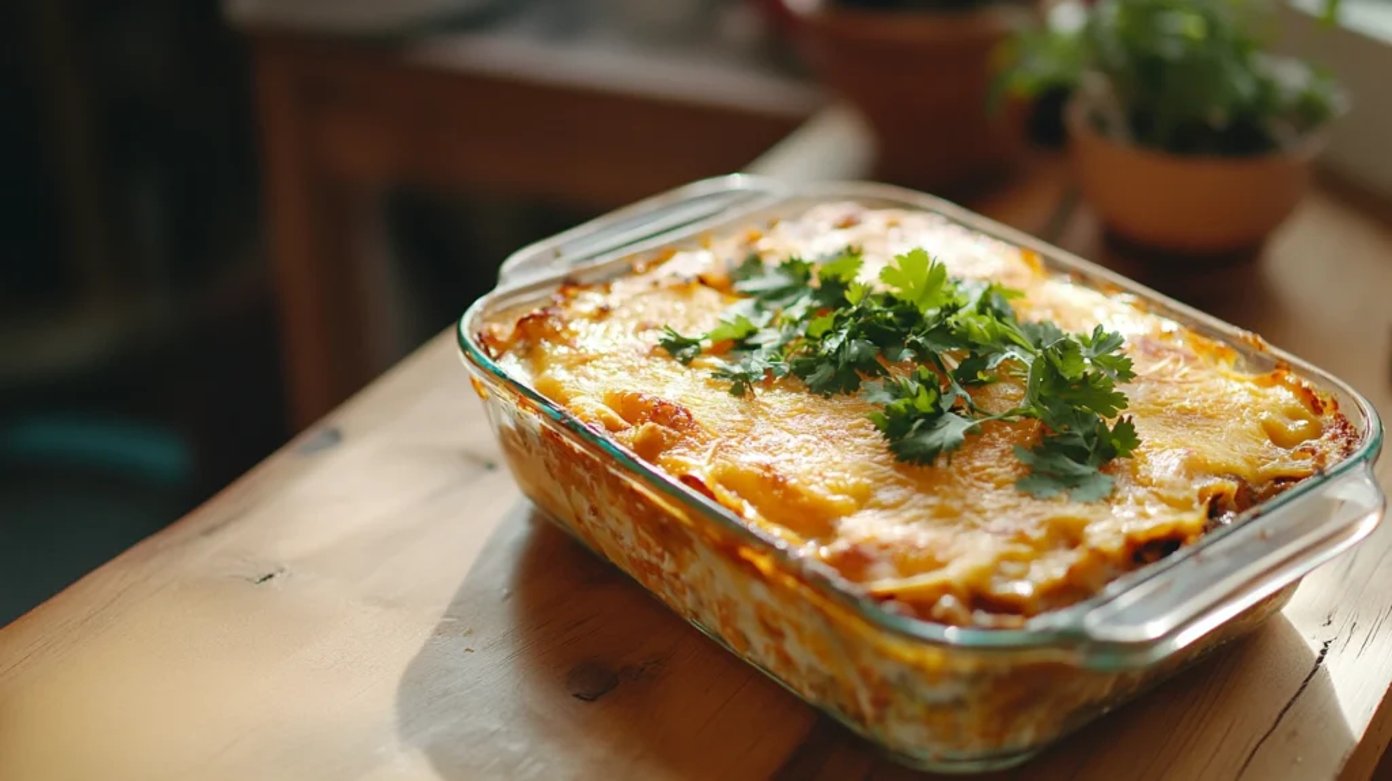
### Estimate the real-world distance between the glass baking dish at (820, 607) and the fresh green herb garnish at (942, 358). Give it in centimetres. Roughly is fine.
16 cm

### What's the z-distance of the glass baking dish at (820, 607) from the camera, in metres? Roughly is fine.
0.63 m

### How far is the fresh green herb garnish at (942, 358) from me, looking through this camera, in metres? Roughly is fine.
0.76 m

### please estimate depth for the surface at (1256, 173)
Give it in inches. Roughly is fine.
38 in

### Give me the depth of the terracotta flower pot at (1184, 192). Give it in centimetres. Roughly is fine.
98 cm

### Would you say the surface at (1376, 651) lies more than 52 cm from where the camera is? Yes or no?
yes

